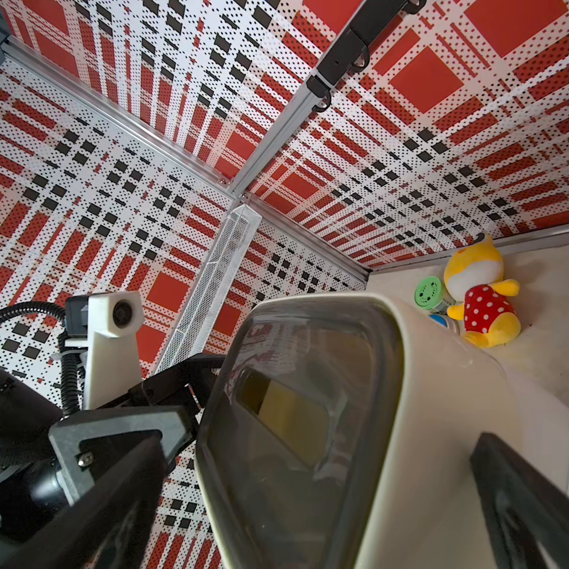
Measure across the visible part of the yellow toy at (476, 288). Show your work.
Physical size: about 16.8 cm
Endpoints: (455, 253), (509, 341)
Size in pixels = sqrt((509 - 455)^2 + (341 - 253)^2) = 103 px
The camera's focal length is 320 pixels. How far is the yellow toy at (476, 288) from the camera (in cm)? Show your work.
Distance = focal length * physical size / size in pixels = 320 * 16.8 / 103 = 52.2 cm
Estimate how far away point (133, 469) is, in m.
0.083
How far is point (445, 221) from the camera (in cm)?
68.7
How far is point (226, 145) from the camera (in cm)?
68.4
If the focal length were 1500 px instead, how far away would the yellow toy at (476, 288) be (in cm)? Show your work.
Distance = focal length * physical size / size in pixels = 1500 * 16.8 / 103 = 244.7 cm
